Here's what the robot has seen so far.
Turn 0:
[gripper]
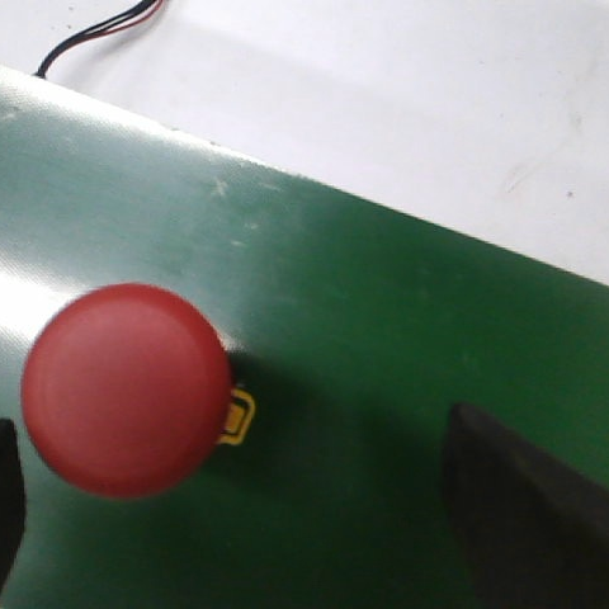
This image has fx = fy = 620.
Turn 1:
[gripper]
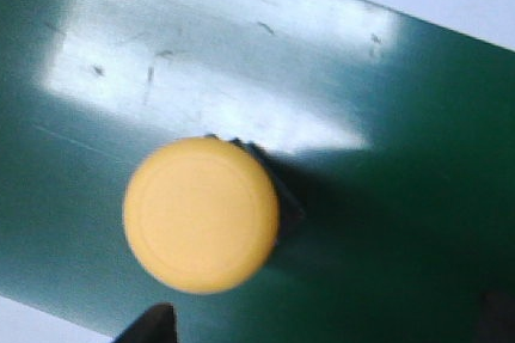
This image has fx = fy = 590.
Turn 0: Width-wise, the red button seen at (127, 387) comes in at 3.6 cm.
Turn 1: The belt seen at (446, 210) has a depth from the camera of 21.4 cm.
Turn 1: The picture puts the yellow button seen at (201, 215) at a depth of 14.2 cm.
